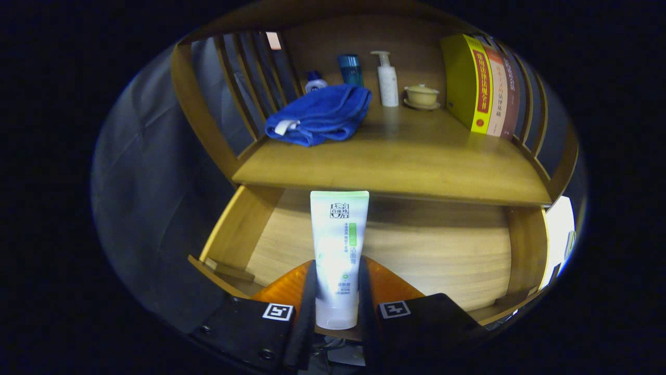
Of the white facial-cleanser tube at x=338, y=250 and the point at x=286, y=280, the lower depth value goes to the point at x=286, y=280.
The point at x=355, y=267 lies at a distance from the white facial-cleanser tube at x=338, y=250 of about 2.1 cm.
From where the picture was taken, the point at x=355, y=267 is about 11.8 cm away.
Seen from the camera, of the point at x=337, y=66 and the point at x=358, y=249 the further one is the point at x=337, y=66.
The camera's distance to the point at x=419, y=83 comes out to 33.8 cm.
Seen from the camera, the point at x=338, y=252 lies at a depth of 12.0 cm.
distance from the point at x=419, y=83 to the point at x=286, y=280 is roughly 55.3 cm
